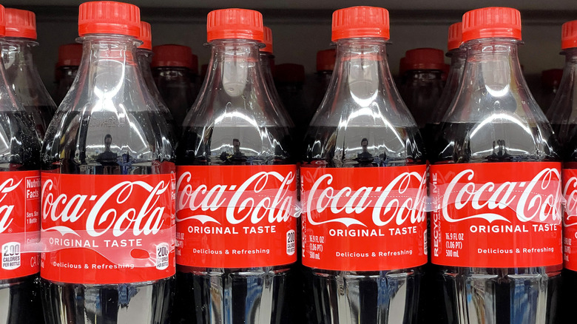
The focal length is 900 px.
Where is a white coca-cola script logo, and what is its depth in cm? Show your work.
Position in the image: (107, 208)
Edge pixels: (42, 210), (165, 207)
Apparent size = √((165 − 42)² + (210 − 207)²) = 123 px
True size ≈ 6.1 cm
Distance from the camera = focal length × true size / apparent size = 900 × 6.1 / 123 = 44.6 cm
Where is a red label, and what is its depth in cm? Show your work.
Position in the image: (108, 228)
Edge pixels: (43, 230), (174, 224)
Apparent size = √((174 − 43)² + (230 − 224)²) = 131 px
True size ≈ 6.5 cm
Distance from the camera = focal length × true size / apparent size = 900 × 6.5 / 131 = 44.7 cm
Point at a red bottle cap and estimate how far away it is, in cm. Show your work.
Position in the image: (360, 23)
Edge pixels: (333, 24), (387, 21)
Apparent size = √((387 − 333)² + (24 − 21)²) = 54 px
True size ≈ 2.9 cm
Distance from the camera = focal length × true size / apparent size = 900 × 2.9 / 54 = 48.3 cm
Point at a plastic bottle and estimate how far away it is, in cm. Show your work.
Position in the image: (495, 187)
Edge pixels: (489, 7), (500, 322)
Apparent size = √((500 − 489)² + (322 − 7)²) = 315 px
True size ≈ 16.4 cm
Distance from the camera = focal length × true size / apparent size = 900 × 16.4 / 315 = 46.9 cm
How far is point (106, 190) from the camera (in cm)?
44.3
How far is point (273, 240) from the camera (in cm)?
46.5
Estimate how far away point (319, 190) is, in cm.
46.7
